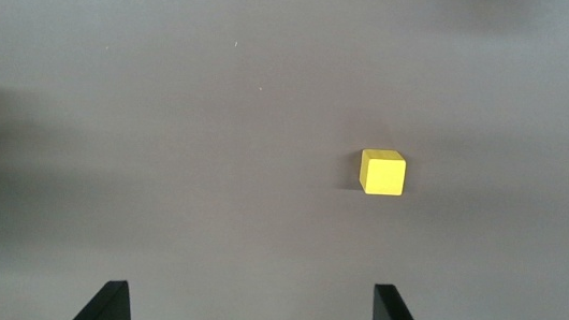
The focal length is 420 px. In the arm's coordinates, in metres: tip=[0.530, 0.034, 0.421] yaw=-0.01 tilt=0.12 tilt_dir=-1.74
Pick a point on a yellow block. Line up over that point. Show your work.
Yellow block: pixel (381, 176)
Spot straight below the gripper: (277, 113)
Gap right in the image ≈ 0.137 m
Gap up in the image ≈ -0.077 m
Image right, in the arm's axes = (cos(yaw), sin(yaw)) = (cos(-0.01), sin(-0.01)) = (1.000, -0.010)
Image up, in the arm's axes = (-sin(yaw), cos(yaw)) = (0.010, 1.000)
Move = gap right × image right + gap up × image up = 0.137 × (1.000, -0.010) + (-0.077) × (0.010, 1.000) = (0.136, -0.078) m
Target = tip + move = (0.530, 0.034) + (0.136, -0.078) = (0.666, -0.044) m
Length of the move = √(0.136² + (-0.078)²) = 0.157 m
Lined up before the move (within 0.02 m)? 0.157 ≥ 0.02, so no
